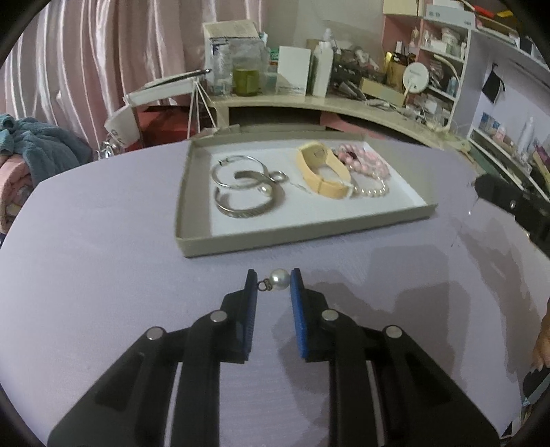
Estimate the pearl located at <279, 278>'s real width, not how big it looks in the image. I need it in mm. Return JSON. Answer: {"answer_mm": 12}
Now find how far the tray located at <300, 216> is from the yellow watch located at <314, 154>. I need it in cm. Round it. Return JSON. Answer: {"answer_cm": 10}
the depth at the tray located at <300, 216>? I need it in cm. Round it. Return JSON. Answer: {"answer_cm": 21}
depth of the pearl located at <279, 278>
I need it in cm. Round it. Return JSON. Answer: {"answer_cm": 12}
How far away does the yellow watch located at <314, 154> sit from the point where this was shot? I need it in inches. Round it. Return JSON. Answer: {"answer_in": 10}
